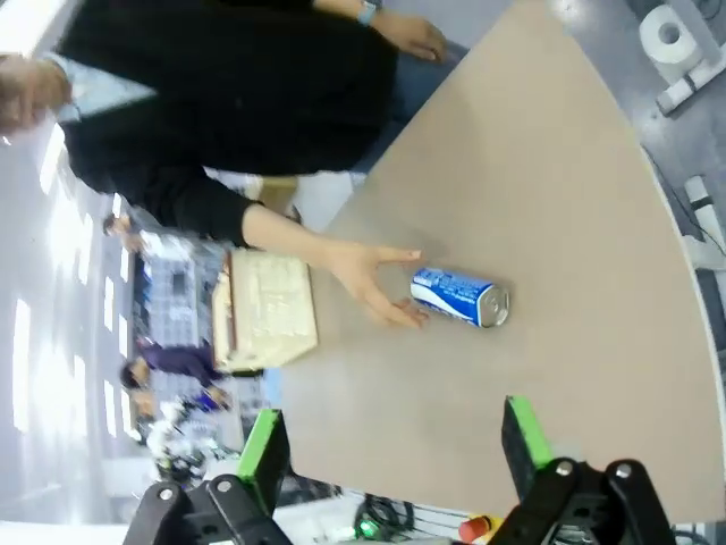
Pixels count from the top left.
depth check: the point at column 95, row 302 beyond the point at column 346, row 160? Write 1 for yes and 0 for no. 1
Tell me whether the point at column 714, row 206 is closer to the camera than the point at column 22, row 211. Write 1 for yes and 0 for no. 1
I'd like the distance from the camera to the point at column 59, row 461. about 2.8 metres
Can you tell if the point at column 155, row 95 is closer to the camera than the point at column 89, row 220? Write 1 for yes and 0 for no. 1
